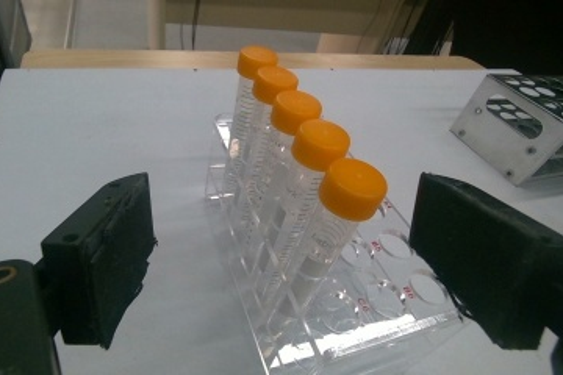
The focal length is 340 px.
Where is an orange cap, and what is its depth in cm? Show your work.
Location: (321, 141)
Edge pixels: (296, 133), (342, 156)
Apparent span = √((342 − 296)² + (156 − 133)²) = 51 px
True span ≈ 1.9 cm
Distance = focal length × true span ÷ apparent span = 340 × 1.9 ÷ 51 = 12.7 cm
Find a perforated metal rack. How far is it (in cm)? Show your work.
Location: (516, 121)
Edge pixels: (514, 75), (514, 183)
Apparent span = 183 − 75 = 108 px
True span ≈ 11.8 cm
Distance = focal length × true span ÷ apparent span = 340 × 11.8 ÷ 108 = 37.1 cm
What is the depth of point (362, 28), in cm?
171.9
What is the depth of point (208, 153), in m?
0.30
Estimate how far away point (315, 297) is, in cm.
13.9
